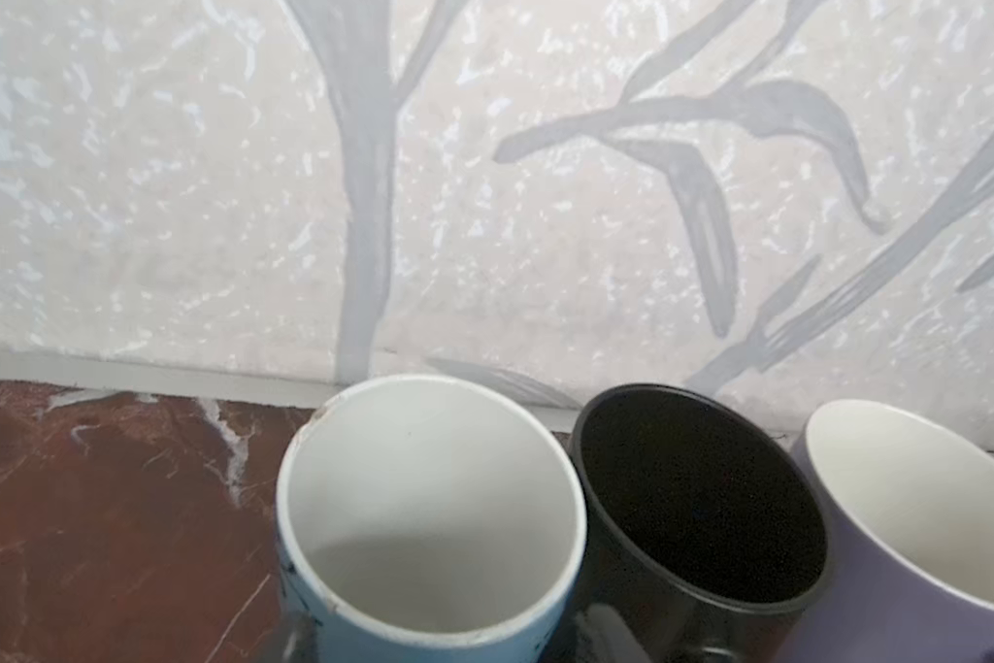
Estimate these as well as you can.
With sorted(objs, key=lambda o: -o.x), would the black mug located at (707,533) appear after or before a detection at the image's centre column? Before
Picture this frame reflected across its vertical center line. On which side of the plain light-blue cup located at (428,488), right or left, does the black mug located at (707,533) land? Left
